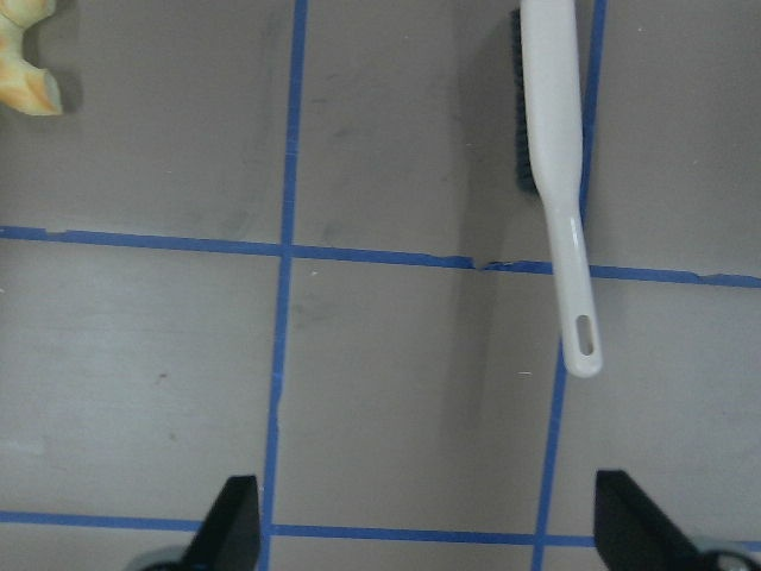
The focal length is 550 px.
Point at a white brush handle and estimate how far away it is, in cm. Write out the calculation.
Position in the image: (579, 330)
Edge pixels: (564, 207), (585, 376)
Apparent size = √((585 − 564)² + (376 − 207)²) = 170 px
Actual size ≈ 12.1 cm
Depth = focal length × actual size / apparent size = 550 × 12.1 / 170 = 39.1 cm
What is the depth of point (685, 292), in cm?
46.7
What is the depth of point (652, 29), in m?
0.442
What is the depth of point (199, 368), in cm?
45.3
